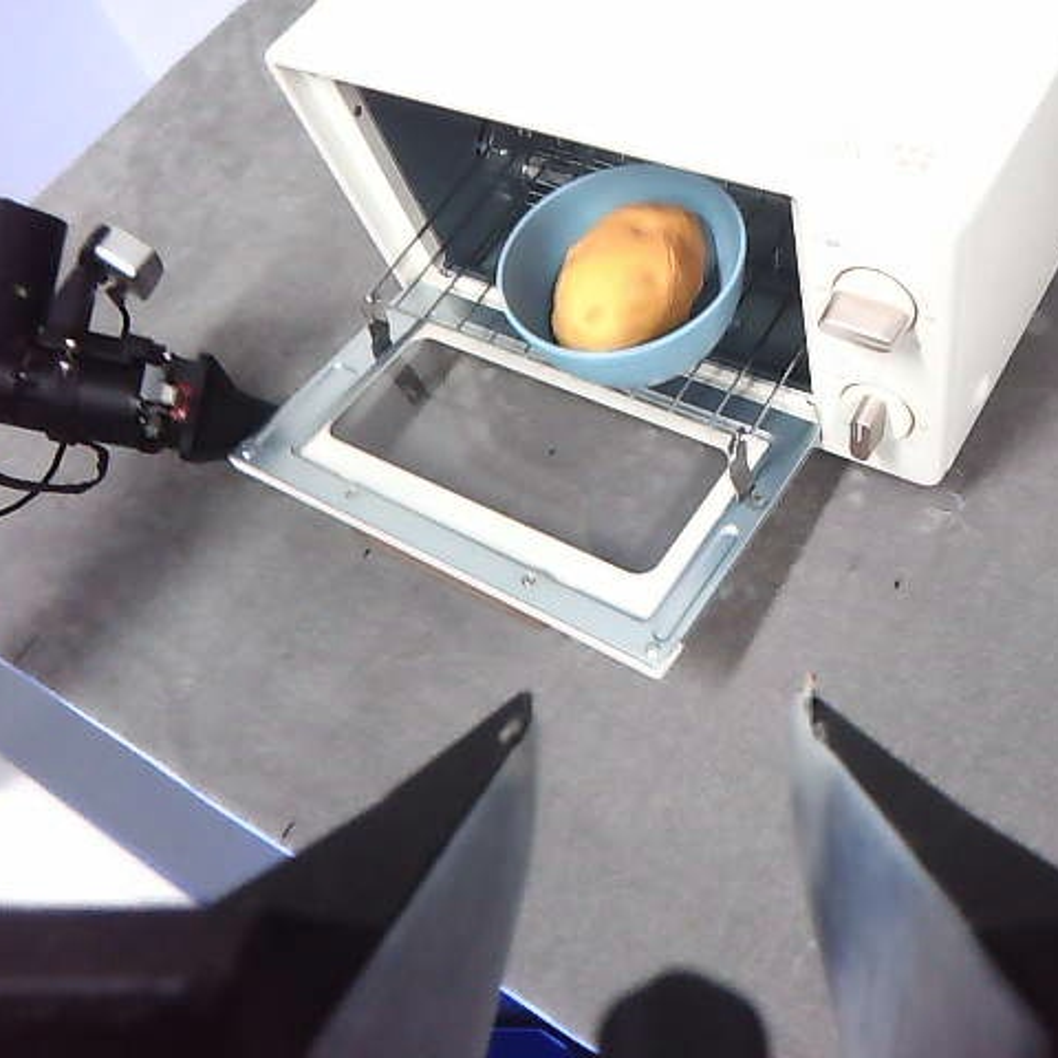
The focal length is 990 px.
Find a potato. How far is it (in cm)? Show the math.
Location: (631, 276)
Endpoints: (558, 276), (704, 276)
Size in the image = 704 - 558 = 146 px
True size ≈ 6.7 cm
Distance from the camera = focal length * true size / size in the image = 990 * 6.7 / 146 = 45.4 cm
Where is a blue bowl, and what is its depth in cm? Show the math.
Location: (532, 254)
Endpoints: (505, 243), (736, 301)
Size in the image = sqrt((736 - 505)^2 + (301 - 243)^2) = 238 px
True size ≈ 11.4 cm
Distance from the camera = focal length * true size / size in the image = 990 * 11.4 / 238 = 47.4 cm
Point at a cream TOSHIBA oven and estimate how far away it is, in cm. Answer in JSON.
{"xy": [900, 144], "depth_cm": 37.3}
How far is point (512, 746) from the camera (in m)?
0.110
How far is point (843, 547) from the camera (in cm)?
52.6
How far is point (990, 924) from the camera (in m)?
0.076
